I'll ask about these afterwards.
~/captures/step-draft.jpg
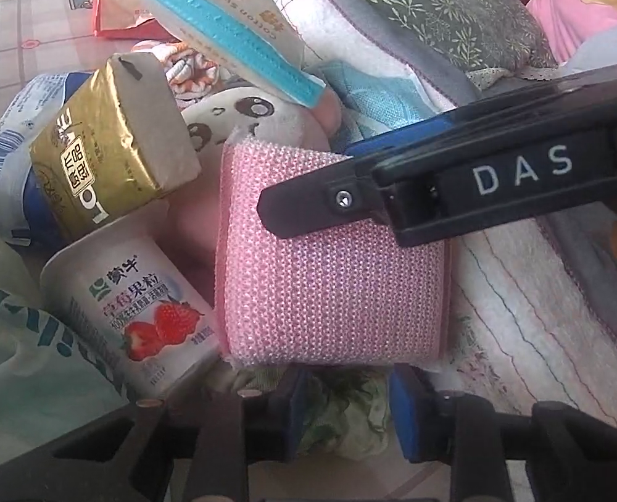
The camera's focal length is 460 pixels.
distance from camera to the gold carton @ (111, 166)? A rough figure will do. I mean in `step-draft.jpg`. 6 in
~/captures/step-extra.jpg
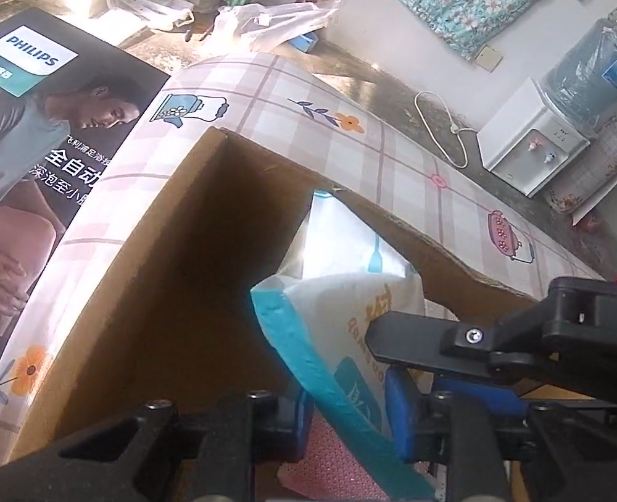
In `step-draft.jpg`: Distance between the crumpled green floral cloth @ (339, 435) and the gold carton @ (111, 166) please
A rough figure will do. 5 in
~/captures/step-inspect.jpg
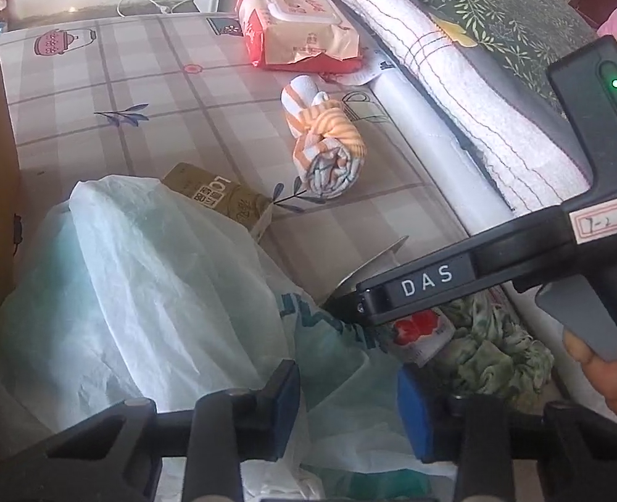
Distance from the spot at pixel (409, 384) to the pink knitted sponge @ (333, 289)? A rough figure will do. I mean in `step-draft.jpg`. 2 in
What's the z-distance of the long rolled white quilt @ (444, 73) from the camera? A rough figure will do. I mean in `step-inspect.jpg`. 16 in
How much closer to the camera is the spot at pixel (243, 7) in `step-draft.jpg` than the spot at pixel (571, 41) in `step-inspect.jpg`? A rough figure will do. 15 in
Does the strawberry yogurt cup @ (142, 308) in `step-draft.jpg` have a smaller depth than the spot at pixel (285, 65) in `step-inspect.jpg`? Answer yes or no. Yes
